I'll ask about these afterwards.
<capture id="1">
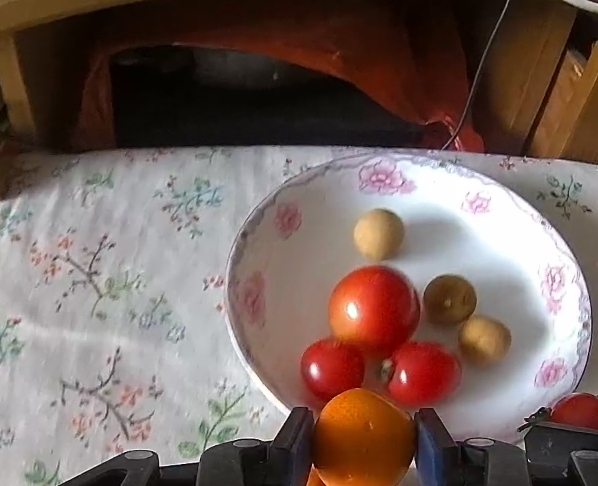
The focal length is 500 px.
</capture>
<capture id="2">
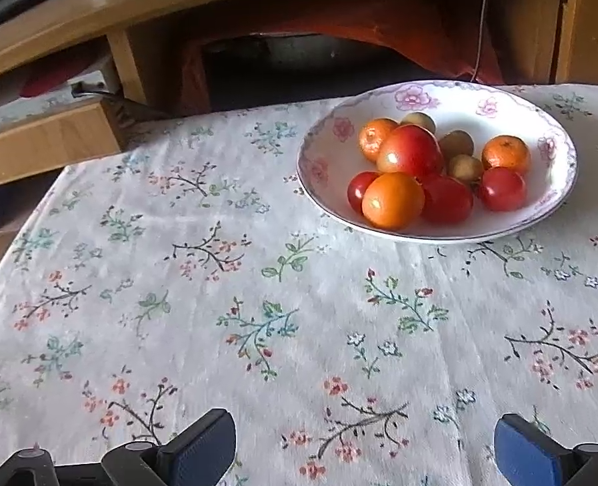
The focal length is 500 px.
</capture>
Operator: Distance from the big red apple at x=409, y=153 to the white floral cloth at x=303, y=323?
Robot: approximately 11.9 centimeters
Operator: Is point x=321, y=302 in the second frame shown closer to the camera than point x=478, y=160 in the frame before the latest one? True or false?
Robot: true
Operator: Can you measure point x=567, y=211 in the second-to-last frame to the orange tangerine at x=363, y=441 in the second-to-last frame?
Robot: approximately 25.7 centimeters
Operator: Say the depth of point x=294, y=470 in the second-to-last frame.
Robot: approximately 10.2 centimeters
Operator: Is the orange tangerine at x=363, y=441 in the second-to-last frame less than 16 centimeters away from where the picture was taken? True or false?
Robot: true
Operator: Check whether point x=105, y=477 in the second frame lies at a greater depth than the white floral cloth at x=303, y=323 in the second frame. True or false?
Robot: false
